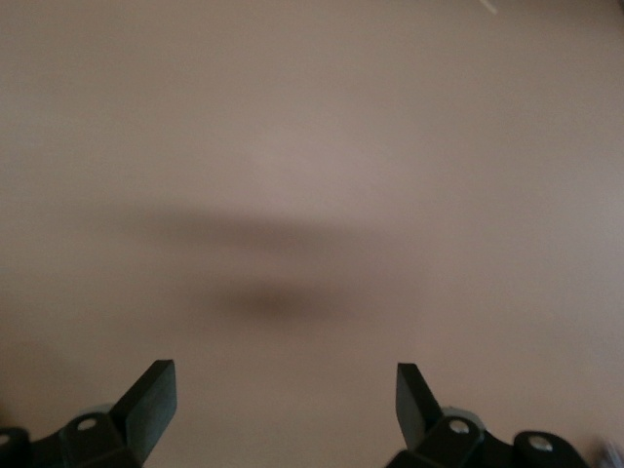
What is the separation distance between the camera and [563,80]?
0.400 m

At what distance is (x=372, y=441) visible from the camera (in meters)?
0.441

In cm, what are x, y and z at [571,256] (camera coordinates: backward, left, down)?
(-42.7, -29.4, 2.4)

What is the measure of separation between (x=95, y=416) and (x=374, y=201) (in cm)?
33.0

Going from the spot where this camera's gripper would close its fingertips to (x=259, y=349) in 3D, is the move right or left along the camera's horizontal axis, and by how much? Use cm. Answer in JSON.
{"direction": "left", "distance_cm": 5.0}

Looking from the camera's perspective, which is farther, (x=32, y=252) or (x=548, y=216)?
(x=548, y=216)

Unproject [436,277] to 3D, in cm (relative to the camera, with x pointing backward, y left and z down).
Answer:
(-41.9, -13.6, 4.7)

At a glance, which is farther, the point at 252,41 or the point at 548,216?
the point at 548,216

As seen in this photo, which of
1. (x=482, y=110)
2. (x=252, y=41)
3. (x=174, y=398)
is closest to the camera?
(x=174, y=398)

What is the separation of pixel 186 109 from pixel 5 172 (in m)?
0.192

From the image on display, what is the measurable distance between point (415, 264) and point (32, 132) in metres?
0.417

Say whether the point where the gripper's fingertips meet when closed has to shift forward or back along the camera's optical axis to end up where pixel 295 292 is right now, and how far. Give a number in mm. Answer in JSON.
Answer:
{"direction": "forward", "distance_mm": 247}

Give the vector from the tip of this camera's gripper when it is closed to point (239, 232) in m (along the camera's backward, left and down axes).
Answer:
(-0.234, 0.068, -0.063)

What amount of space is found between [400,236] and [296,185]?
124mm

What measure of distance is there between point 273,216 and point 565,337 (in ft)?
1.214

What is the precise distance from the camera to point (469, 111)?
397mm

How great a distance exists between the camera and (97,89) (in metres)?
0.370

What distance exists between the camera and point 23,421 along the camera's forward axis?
40.8cm

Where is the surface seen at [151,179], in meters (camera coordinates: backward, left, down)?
(-0.385, 0.167, -0.057)

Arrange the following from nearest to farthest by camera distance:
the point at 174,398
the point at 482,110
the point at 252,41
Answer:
the point at 174,398, the point at 252,41, the point at 482,110

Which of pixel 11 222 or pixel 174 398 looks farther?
pixel 11 222

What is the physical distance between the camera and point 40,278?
0.390 meters

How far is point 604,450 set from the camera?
45.0 centimetres

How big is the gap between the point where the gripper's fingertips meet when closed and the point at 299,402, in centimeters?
29.4

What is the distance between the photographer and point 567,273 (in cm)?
43.0

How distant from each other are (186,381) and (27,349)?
0.558 ft

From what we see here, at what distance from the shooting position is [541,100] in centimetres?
40.1
